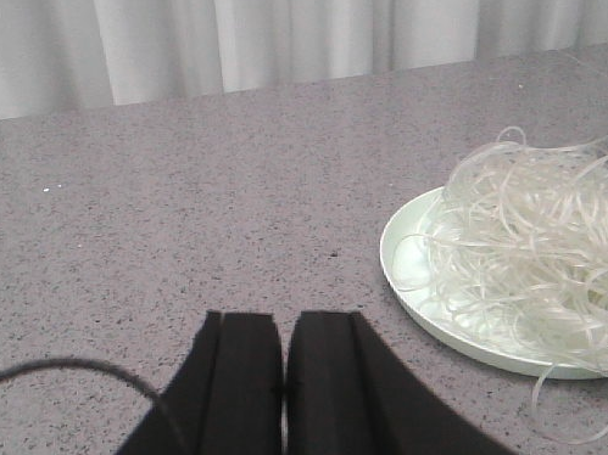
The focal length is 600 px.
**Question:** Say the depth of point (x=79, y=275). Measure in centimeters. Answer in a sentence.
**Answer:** In camera coordinates, point (x=79, y=275) has a depth of 41.2 centimeters.

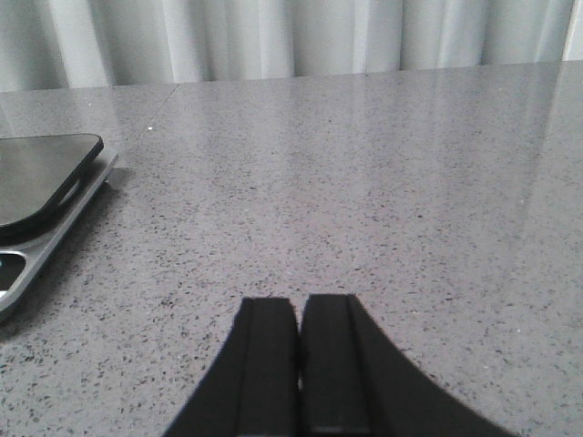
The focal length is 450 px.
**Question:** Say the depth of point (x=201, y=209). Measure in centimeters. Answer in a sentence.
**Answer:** In camera coordinates, point (x=201, y=209) has a depth of 32.5 centimeters.

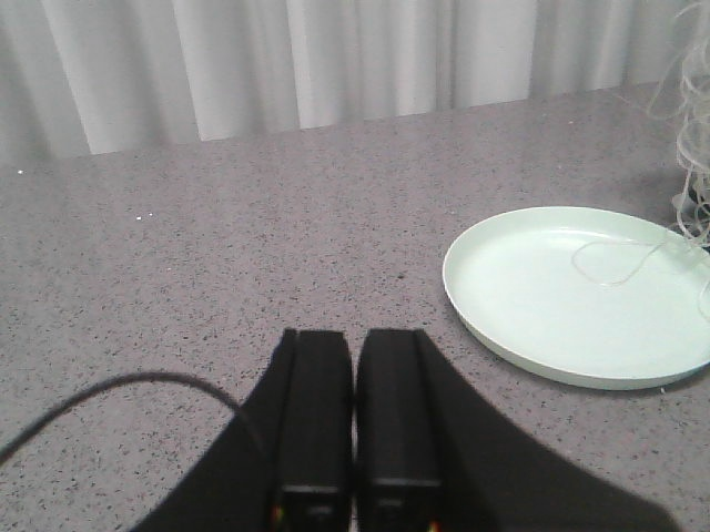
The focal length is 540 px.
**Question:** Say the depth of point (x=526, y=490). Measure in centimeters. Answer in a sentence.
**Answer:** In camera coordinates, point (x=526, y=490) has a depth of 6.3 centimeters.

